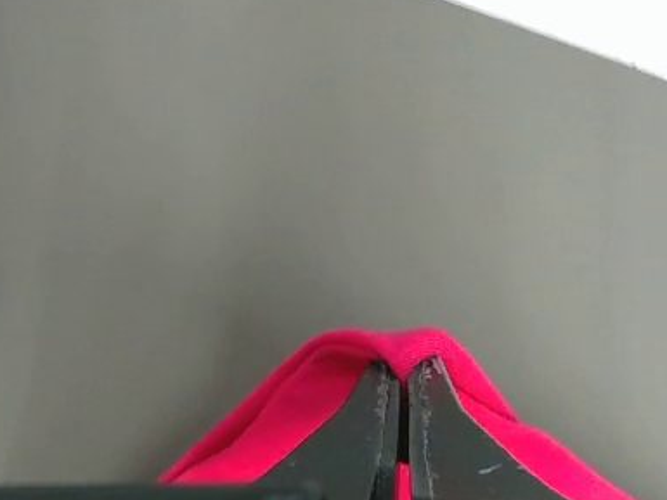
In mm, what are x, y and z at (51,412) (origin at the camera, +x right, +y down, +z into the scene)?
(-82, 48, 203)

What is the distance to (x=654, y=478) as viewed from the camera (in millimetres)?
313

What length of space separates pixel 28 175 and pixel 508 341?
18.9 cm

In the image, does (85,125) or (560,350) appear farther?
(560,350)

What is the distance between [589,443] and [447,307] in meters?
0.10

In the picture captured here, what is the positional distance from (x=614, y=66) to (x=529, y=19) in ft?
0.20

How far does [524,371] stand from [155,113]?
17.8 centimetres

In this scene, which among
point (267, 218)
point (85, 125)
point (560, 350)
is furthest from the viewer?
point (560, 350)

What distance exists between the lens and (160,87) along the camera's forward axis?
22.8 cm

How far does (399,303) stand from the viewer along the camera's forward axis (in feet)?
0.85

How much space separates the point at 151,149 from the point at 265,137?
0.04m

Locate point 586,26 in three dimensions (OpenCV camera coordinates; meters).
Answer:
(0.117, -0.103, 0.307)

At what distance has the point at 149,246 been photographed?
0.22 meters

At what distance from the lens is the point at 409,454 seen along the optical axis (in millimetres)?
91

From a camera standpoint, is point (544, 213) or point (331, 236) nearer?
point (331, 236)

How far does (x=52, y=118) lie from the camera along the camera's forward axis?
0.698 feet

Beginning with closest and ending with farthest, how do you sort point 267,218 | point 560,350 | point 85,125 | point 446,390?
point 446,390 → point 85,125 → point 267,218 → point 560,350

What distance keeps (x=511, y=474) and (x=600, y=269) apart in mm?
254

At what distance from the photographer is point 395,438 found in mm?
95

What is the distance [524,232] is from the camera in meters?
0.29

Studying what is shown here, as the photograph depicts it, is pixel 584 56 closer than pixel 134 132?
No

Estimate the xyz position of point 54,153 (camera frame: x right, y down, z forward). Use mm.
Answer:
(-83, -29, 212)

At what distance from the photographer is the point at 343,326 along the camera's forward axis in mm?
248
